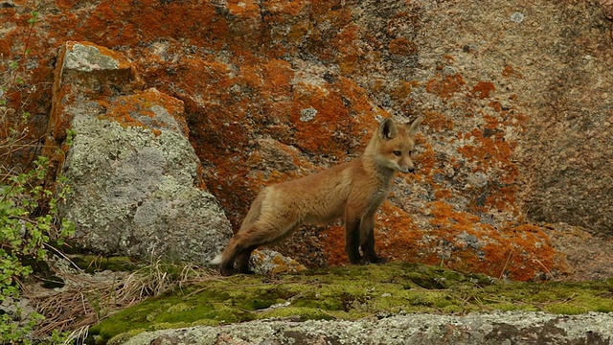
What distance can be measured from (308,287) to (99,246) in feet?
11.3

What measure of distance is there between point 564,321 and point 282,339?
1.61 metres

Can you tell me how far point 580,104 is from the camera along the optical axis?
1644 centimetres

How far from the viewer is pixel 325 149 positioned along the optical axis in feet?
54.6

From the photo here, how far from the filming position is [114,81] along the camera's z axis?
16.0m

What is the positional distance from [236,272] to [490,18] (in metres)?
5.20

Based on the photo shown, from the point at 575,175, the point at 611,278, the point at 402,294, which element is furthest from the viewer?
the point at 575,175

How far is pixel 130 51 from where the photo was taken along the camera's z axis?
17.0 m

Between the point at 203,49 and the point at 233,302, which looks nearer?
the point at 233,302

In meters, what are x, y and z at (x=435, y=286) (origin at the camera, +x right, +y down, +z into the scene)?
(1.06, 0.93, 12.75)

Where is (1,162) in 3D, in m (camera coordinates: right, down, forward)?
(-3.01, -0.10, 15.28)

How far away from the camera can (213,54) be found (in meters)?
17.4

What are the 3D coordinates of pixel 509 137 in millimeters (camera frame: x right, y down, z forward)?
(2161, -373, 16516)

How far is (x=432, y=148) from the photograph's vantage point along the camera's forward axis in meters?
16.7

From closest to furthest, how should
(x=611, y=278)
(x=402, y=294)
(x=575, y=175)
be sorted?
(x=402, y=294) → (x=611, y=278) → (x=575, y=175)

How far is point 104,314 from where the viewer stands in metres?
11.6

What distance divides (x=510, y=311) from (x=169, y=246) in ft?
17.9

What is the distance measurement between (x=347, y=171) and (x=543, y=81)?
2616mm

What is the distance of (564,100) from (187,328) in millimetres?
8277

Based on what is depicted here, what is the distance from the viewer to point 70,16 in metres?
17.0

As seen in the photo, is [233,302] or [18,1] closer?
[233,302]

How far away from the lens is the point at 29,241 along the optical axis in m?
12.2

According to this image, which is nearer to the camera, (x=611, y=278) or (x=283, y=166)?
(x=611, y=278)
